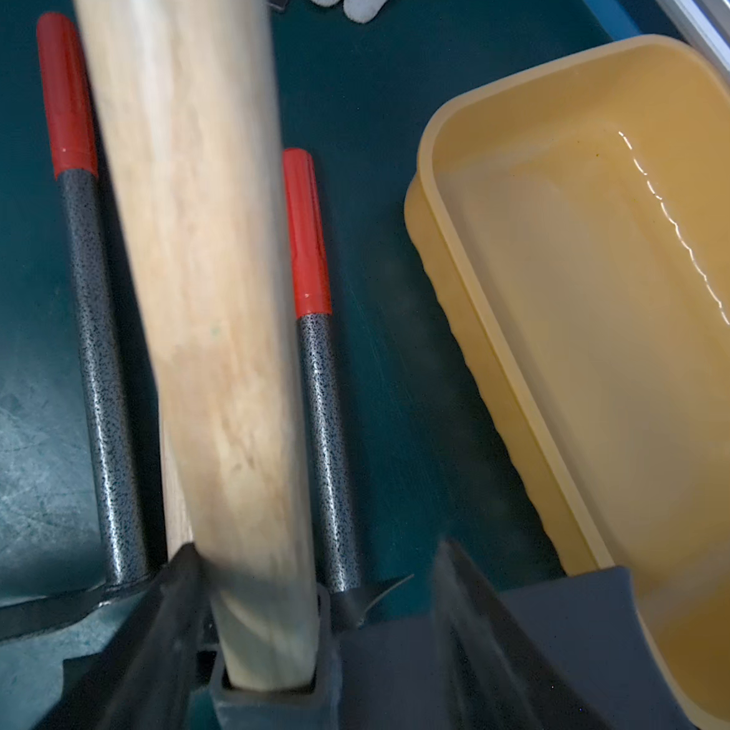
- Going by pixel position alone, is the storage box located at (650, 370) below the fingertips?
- No.
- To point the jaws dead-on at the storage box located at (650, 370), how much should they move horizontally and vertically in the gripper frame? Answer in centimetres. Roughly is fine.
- Right 26 cm; down 7 cm.
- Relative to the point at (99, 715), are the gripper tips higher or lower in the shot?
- Higher.
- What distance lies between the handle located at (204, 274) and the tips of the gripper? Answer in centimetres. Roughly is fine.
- Roughly 7 cm.
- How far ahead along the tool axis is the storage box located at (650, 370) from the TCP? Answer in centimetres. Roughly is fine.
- Roughly 21 cm.
